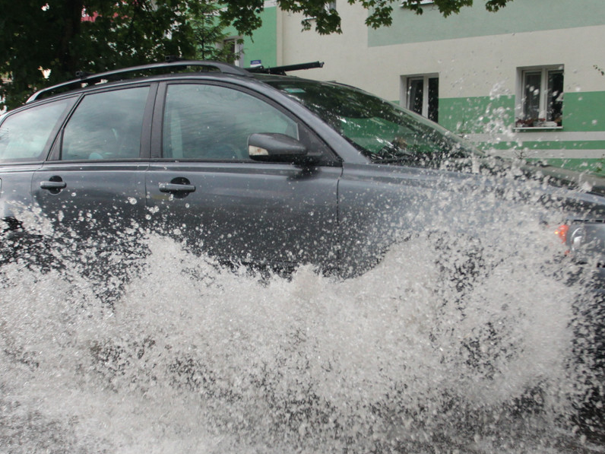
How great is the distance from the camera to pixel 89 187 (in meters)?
4.12

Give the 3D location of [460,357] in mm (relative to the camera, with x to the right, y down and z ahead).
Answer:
(653, 538, 2688)

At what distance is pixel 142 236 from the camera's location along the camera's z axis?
380cm

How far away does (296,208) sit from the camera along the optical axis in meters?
3.15

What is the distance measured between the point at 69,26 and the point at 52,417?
872 cm

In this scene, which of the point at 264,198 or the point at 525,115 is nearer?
the point at 264,198

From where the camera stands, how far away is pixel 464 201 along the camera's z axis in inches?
107

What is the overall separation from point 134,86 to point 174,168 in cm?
87

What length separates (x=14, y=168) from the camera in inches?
191

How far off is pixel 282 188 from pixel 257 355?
0.80m

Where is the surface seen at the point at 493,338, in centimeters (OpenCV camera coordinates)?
(78, 45, 263)

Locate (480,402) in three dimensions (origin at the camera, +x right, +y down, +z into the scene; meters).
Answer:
(0.82, 0.81, 2.98)

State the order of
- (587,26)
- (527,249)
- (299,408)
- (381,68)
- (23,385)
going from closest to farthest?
(527,249)
(299,408)
(23,385)
(587,26)
(381,68)

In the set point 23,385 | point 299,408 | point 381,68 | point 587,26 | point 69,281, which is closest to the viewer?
point 299,408

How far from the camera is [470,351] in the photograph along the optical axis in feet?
8.76

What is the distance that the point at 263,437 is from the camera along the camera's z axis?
2.76 metres

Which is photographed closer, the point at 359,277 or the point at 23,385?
the point at 359,277

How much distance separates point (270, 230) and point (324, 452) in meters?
1.10

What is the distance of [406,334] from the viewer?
9.06 feet

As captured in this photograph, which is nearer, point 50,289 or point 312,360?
point 312,360

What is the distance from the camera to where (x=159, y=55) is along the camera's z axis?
38.3ft

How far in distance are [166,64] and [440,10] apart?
8521 mm

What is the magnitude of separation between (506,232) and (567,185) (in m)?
0.41
